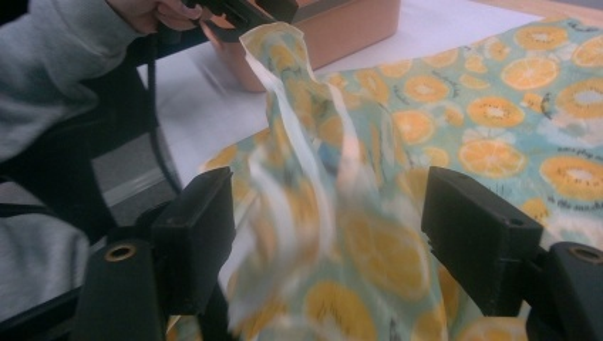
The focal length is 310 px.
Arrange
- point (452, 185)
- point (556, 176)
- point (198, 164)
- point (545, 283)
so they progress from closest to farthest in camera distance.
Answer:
point (545, 283) → point (452, 185) → point (556, 176) → point (198, 164)

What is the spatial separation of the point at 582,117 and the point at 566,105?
18mm

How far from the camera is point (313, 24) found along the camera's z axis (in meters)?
0.365

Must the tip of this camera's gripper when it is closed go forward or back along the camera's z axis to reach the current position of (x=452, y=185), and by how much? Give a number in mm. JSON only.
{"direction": "back", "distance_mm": 26}

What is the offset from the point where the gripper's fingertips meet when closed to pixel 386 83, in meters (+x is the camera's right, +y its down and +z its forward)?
(0.090, -0.107, 0.245)

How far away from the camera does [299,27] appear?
1.172 ft

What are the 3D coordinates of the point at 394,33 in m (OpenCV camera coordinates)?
(0.132, -0.194, 0.436)

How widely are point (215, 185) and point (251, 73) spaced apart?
316 mm

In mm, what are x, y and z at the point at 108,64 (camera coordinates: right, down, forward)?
(-208, -114, 332)

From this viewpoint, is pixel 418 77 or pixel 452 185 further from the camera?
pixel 418 77

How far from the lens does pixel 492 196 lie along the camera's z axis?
0.080 m

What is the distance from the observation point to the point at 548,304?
0.201ft

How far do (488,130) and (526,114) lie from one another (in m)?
0.040

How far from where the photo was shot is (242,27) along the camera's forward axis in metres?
0.316

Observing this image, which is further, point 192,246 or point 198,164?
point 198,164

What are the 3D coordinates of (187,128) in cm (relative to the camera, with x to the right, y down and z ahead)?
(-14.0, -5.1, 38.0)

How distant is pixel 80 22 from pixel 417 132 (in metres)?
0.340

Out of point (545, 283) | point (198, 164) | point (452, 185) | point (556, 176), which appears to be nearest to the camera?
point (545, 283)

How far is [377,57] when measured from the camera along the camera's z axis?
1.334 feet

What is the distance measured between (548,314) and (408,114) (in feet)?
0.902

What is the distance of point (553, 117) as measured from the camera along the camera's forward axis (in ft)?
0.892

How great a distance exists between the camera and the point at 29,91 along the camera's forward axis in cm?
33.3

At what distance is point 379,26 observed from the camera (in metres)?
0.415

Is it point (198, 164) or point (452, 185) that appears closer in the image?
point (452, 185)

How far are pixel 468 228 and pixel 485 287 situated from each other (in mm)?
15

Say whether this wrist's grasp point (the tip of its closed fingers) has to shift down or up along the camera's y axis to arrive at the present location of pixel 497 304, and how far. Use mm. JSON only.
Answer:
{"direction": "down", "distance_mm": 25}

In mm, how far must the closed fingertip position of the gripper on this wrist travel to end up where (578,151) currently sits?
248
